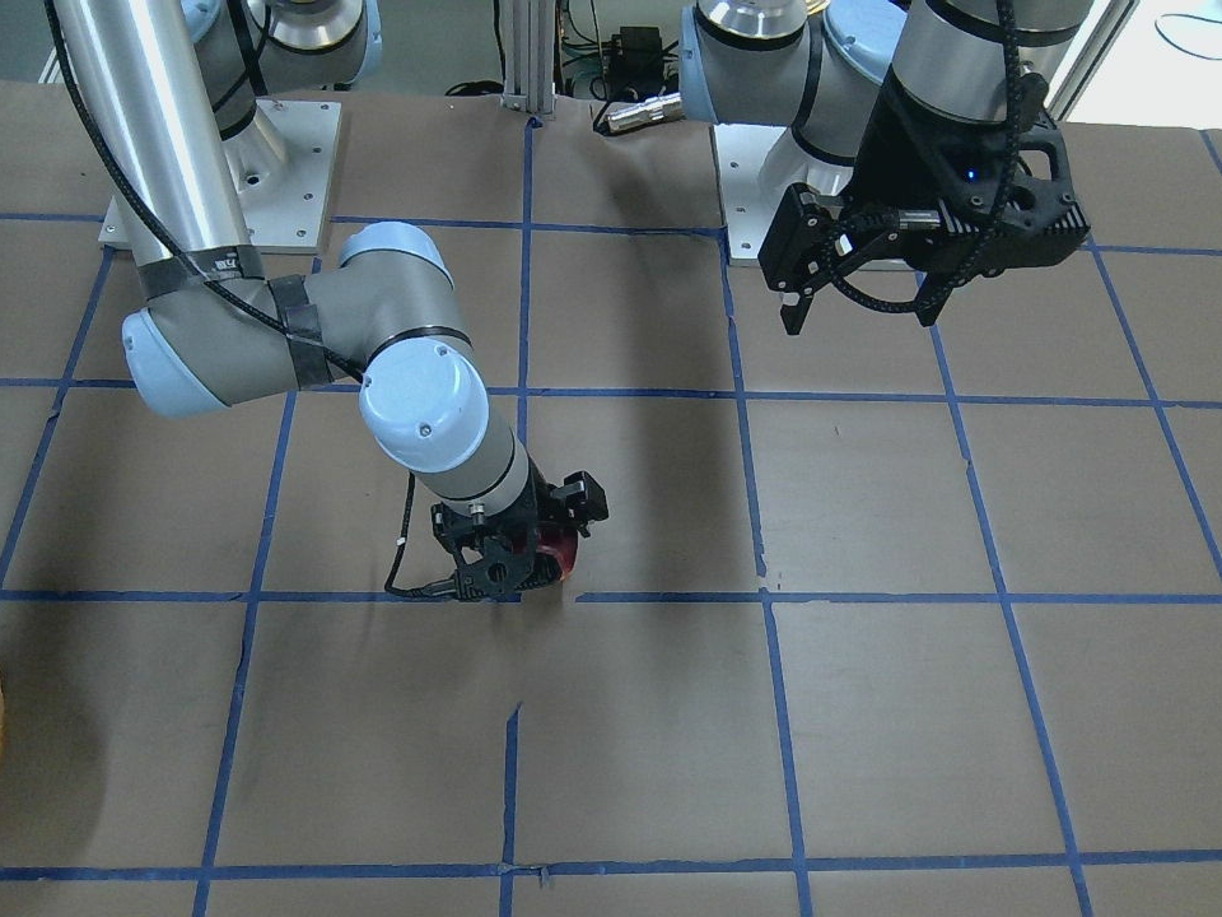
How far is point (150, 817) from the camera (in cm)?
74.2
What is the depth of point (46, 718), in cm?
77.4
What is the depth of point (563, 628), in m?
0.835
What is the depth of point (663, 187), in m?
1.135
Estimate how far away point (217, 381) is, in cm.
59.5
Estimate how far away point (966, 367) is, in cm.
101.4
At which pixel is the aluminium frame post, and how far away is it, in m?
(527, 26), 1.090 m
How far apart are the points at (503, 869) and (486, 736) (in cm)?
10.9
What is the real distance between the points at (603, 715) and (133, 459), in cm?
54.3
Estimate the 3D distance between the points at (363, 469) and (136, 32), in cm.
45.5
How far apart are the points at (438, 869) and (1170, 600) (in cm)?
74.7
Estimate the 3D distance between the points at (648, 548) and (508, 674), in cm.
18.7
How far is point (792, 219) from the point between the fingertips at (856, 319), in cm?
11.2
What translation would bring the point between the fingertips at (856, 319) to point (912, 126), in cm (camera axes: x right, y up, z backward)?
-1.7, 7.0, 14.7
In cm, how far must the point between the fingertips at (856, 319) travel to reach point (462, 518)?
31.7
